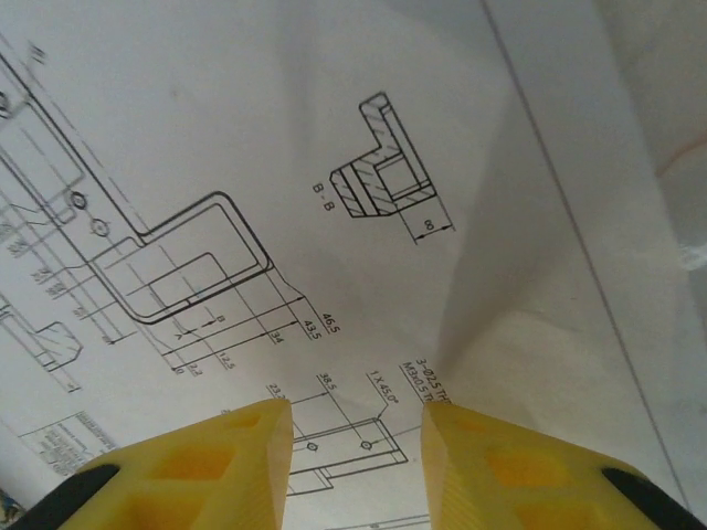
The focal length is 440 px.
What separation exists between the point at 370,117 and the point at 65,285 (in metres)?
0.093

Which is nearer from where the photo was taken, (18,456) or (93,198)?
(93,198)

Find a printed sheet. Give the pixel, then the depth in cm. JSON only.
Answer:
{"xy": [276, 166], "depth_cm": 8.2}

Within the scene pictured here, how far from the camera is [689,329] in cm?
7.8

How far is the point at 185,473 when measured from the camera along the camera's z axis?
0.072 m

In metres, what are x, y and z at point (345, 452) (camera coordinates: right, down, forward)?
(-0.002, 0.050, 0.116)

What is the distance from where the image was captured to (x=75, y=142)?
0.090 m

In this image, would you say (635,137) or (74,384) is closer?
(635,137)

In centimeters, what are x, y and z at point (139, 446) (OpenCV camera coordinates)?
(-3.4, 2.9, 6.9)

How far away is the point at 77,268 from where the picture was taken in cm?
10.9

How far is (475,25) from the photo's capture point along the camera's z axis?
0.209 ft

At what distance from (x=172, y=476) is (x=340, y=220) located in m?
0.052

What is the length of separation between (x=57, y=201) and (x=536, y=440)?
111 mm

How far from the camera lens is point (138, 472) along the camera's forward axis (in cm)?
6.2

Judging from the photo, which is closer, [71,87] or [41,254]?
[71,87]

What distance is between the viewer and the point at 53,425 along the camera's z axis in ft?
0.464

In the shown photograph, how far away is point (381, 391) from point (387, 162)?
0.179 ft

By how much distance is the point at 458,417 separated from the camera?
0.266ft
